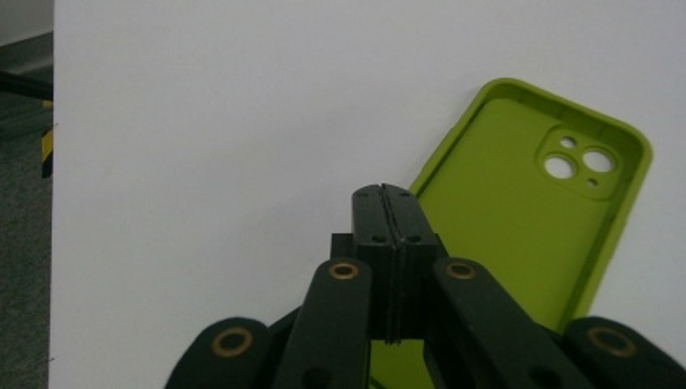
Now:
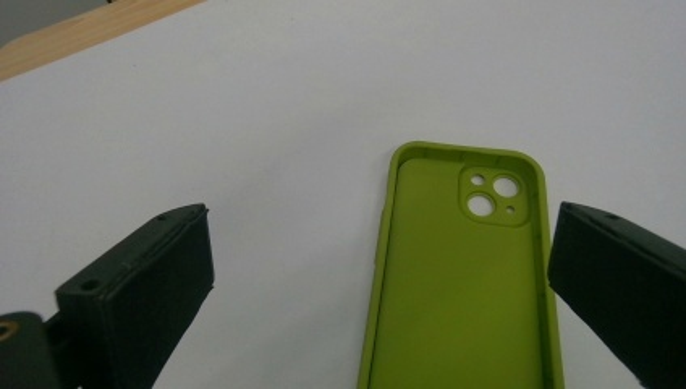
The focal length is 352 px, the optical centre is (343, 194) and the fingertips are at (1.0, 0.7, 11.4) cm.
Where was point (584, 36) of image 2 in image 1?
out of view
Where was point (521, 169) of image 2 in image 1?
[625, 150]
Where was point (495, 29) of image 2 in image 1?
out of view
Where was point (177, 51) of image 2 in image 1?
out of view
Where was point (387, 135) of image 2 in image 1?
[479, 72]
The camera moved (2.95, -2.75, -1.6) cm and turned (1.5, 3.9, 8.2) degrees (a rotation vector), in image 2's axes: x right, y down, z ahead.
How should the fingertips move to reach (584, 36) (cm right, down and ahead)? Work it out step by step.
Match in image 1: out of view, so can't triangulate
Depth by eye ≈ 24.1 cm
Right of the camera ≈ 16.7 cm
Down from the camera ≈ -10.9 cm
From the fingertips = (right, down, depth) − fingertips = (16.7, -10.9, 24.1) − (1.0, 0.7, 11.4) = (15.7, -11.6, 12.7) cm
Between the fingers? no
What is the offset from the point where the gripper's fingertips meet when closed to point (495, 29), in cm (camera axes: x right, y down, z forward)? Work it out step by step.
Match in image 1: out of view, so can't triangulate
Depth by eye ≈ 25.2 cm
Right of the camera = (x − centre x) × depth / focal length = (495 − 343) × 25.2 / 352 = 10.9 cm
Down from the camera = (y − centre y) × depth / focal length = (29 − 194) × 25.2 / 352 = -11.8 cm
From the fingertips = (right, down, depth) − fingertips = (10.9, -11.8, 25.2) − (1.0, 0.7, 11.4) = (9.9, -12.5, 13.8) cm
Between the fingers? no
